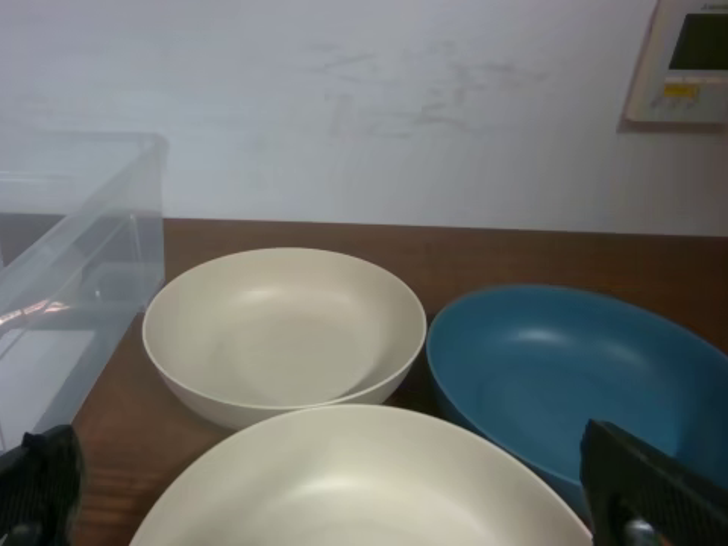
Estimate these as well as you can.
The spot at x=316, y=311 — depth? Answer in mm.
Answer: 440 millimeters
Estimate how far the spot at x=222, y=281 lies from the spot at x=316, y=311 in the physical scene. Answer in mm.
Answer: 87 millimeters
Could you work out the distance between the spot at x=123, y=193 and the spot at x=542, y=179? Answer in mm.
Answer: 481 millimeters
Please give distance of the spot at x=575, y=364 from the spot at x=707, y=190. Answer in mm.
Answer: 383 millimeters
Is the spot at x=222, y=281 more remote from the camera than the spot at x=707, y=190? (yes/no)
Answer: no
Estimate the distance from the camera to the spot at x=520, y=319. Answer in mm.
Answer: 420 millimeters
Which is further off, the spot at x=123, y=193 or the spot at x=542, y=179?
Answer: the spot at x=542, y=179
